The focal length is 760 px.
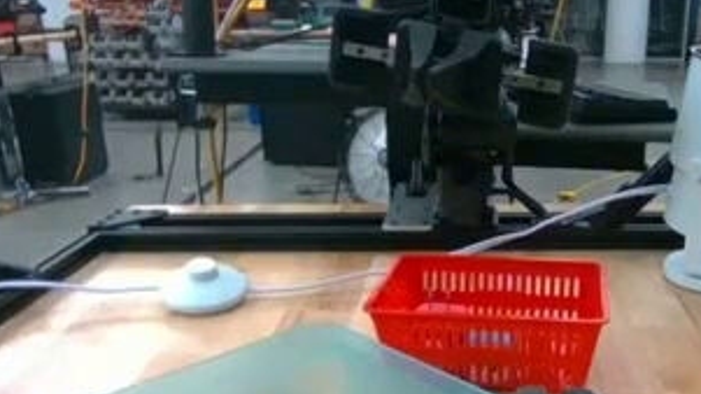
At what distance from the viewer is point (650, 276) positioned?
0.536m

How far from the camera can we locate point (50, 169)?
354.9 centimetres

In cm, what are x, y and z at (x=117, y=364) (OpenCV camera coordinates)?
(-13.1, 9.7, 45.4)

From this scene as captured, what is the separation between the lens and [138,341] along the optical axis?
48.0cm

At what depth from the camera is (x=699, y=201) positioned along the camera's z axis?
21.71 inches

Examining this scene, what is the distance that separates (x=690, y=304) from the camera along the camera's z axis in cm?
49.0

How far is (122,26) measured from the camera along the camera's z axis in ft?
11.893

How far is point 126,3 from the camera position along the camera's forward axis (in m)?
3.612

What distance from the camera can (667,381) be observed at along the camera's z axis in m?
0.400

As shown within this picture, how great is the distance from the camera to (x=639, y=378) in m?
0.406
